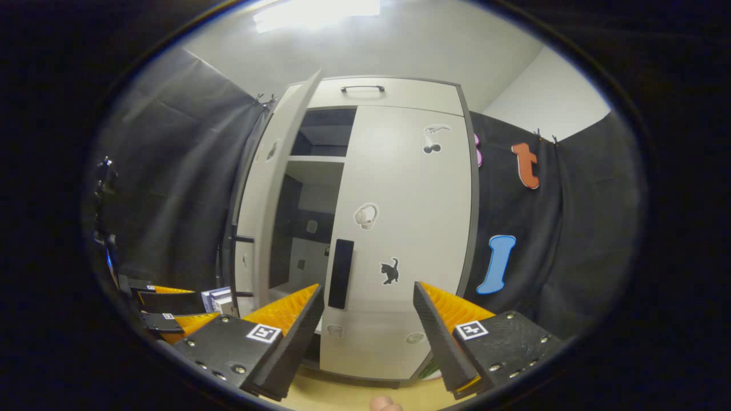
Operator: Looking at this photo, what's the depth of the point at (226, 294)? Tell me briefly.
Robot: The point at (226, 294) sits 41 centimeters from the camera.
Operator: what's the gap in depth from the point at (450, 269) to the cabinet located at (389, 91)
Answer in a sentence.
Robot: The cabinet located at (389, 91) is more remote from the camera than the point at (450, 269) by 7 centimeters.
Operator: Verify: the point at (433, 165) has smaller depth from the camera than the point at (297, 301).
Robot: No
